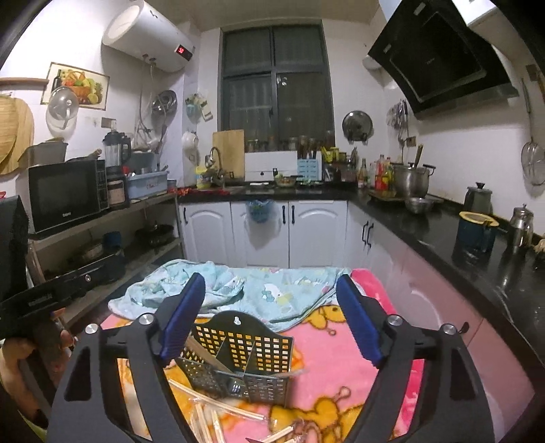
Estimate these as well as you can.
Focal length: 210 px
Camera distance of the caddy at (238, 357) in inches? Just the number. 12.3
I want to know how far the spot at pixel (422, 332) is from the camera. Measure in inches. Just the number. 2.6
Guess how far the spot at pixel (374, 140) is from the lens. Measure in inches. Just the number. 66.1
